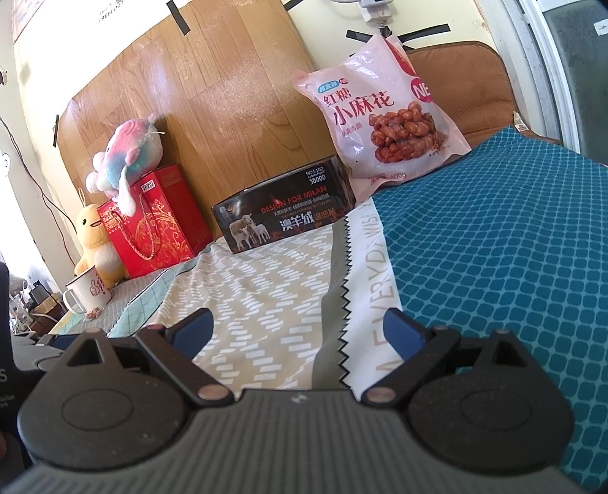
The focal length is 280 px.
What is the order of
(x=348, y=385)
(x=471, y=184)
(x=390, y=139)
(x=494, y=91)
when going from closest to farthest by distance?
1. (x=348, y=385)
2. (x=471, y=184)
3. (x=390, y=139)
4. (x=494, y=91)

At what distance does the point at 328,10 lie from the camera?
0.423 meters

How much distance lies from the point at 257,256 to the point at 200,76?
41.3 centimetres

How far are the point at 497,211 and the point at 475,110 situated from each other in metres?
0.373

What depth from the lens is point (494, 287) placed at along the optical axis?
5.87 inches

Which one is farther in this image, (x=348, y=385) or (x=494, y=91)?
(x=494, y=91)

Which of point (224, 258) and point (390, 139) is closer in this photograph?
point (390, 139)

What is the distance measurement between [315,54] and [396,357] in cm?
53.8

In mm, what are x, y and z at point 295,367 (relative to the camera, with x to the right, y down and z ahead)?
(-1, 83, 174)

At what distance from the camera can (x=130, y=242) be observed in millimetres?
556

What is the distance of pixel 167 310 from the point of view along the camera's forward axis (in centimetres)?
32.4

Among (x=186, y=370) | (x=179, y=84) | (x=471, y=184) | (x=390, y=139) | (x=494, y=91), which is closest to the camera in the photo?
(x=186, y=370)

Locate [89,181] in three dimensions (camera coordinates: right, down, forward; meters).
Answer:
(-0.478, -0.141, 0.512)

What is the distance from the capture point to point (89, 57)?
49.0 cm

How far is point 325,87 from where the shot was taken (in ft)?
1.299

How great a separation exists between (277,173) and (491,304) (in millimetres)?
507

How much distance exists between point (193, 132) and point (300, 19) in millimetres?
331

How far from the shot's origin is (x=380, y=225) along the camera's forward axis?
1.020ft

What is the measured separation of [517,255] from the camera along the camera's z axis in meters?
0.157

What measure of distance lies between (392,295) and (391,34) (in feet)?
1.713

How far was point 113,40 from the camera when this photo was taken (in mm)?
471

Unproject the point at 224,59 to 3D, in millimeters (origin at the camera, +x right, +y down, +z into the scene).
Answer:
(-149, -375, 477)

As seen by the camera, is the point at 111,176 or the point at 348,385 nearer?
the point at 348,385
